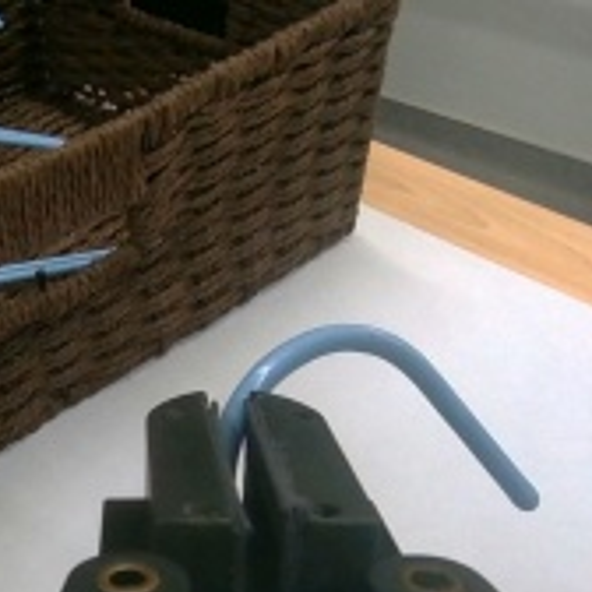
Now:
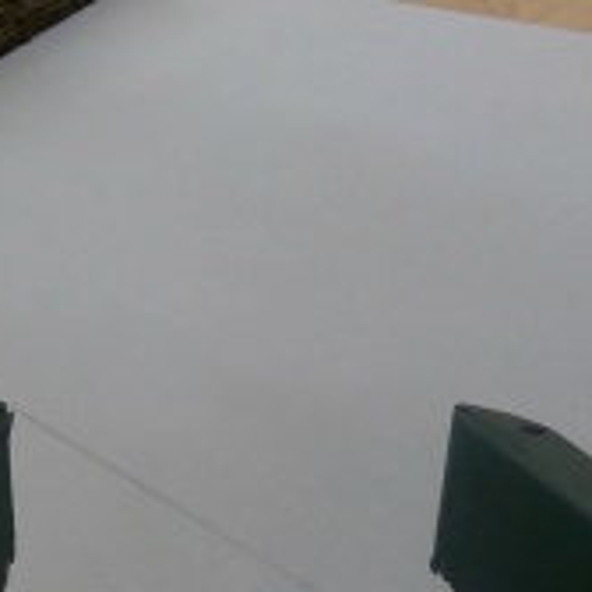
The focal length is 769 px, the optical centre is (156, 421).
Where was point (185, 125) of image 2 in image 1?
[454, 503]
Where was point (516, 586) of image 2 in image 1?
on the gripper
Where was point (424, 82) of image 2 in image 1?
out of view
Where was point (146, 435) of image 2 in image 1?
out of view
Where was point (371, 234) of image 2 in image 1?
out of view
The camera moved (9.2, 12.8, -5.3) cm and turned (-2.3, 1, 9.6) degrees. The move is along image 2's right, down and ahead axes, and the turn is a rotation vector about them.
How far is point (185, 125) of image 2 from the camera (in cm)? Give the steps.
Match in image 1: (454, 503)
Lens distortion: small
With the camera's turn undone = (454, 503) rotated by (2.3, -1, -9.6) degrees = (445, 422)
Shift in y = 422 - 125 = 297 px
Pixels from centre = 422 - 421 = 1 px
Depth = (focal length * move down - pixels from centre * move ahead) / shift = (769 * 12.8 - 1 * (-5.3)) / 297 = (9843.2 - (-5.3)) / 297 = 9848.5 / 297 = 33.2 cm
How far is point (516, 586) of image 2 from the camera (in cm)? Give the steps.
Match in image 1: it moves with the camera, so can't triangulate
Depth by eye: about 8.5 cm
